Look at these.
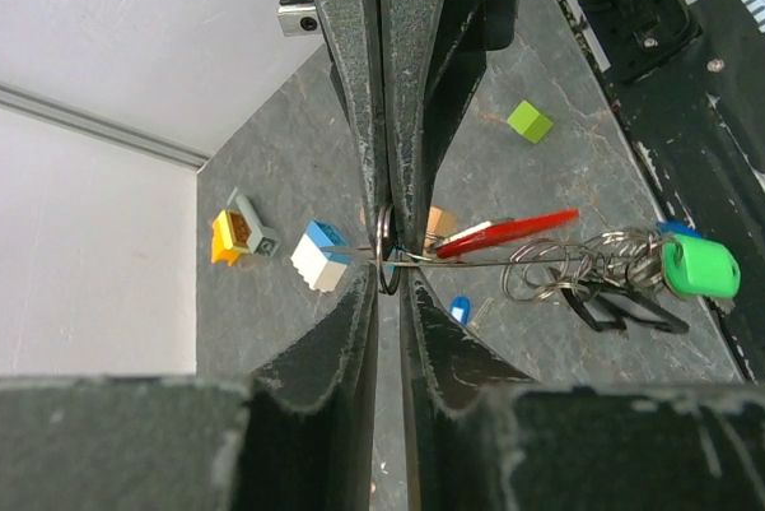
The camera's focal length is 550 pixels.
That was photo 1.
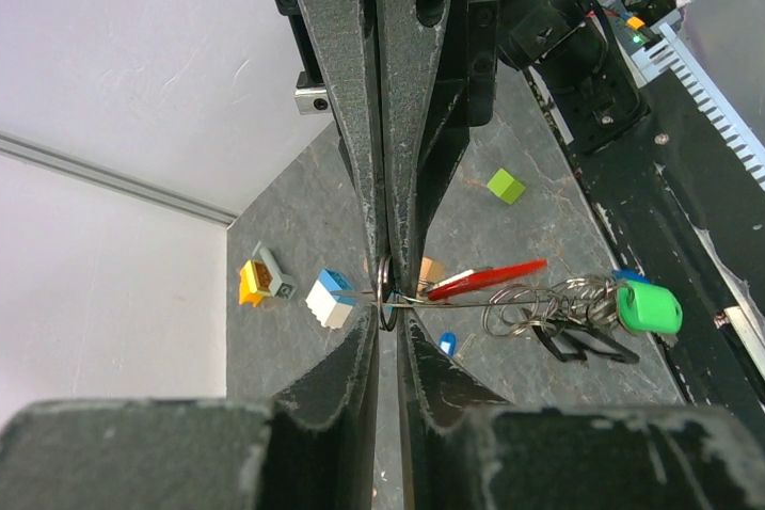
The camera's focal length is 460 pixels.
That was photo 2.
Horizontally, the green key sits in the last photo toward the right.
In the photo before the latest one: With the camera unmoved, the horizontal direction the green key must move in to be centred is left.
